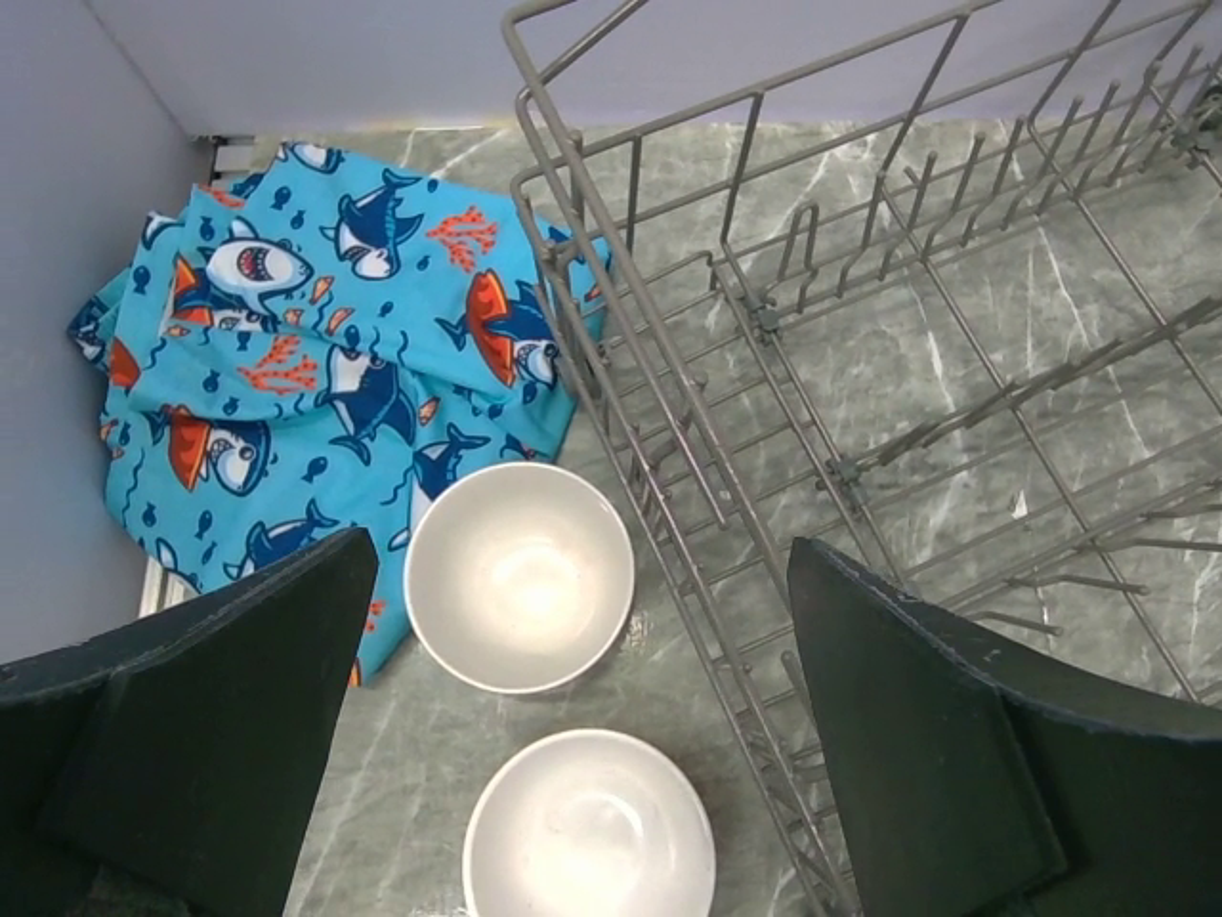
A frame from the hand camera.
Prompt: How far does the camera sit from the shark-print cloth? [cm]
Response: 43.7

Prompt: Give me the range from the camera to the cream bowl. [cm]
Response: 42.7

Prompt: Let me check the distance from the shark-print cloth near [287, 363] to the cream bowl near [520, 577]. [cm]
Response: 18.6

